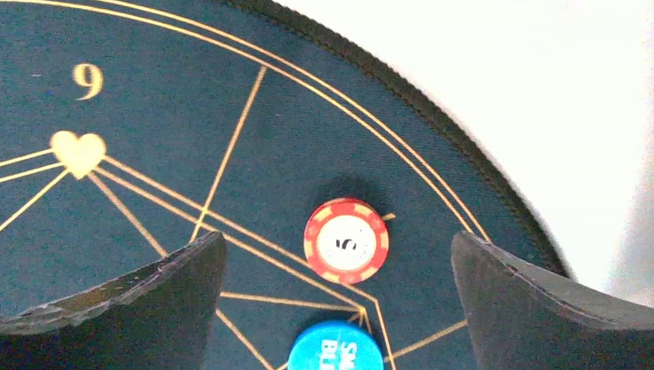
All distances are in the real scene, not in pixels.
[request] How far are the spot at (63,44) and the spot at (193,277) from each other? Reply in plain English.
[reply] In the real scene, the spot at (63,44) and the spot at (193,277) are separated by 131 millimeters, point to point.
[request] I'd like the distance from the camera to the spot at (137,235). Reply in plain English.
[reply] The spot at (137,235) lies at roughly 190 millimeters from the camera.
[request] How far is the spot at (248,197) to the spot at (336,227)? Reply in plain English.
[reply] Going straight from the spot at (248,197) to the spot at (336,227) covers 45 millimeters.
